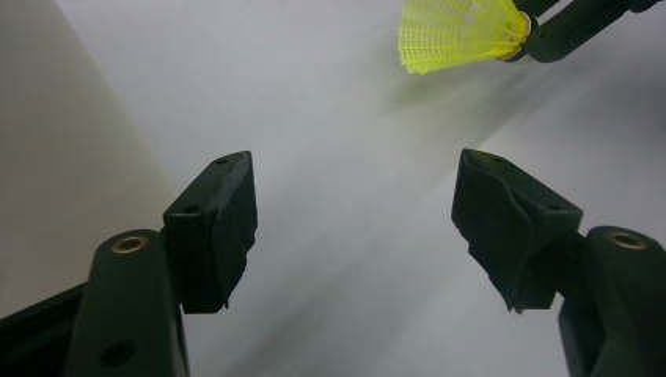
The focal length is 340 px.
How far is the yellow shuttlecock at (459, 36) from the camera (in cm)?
18.3
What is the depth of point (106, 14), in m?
0.236
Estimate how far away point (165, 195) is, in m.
0.176
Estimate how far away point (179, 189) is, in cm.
17.9
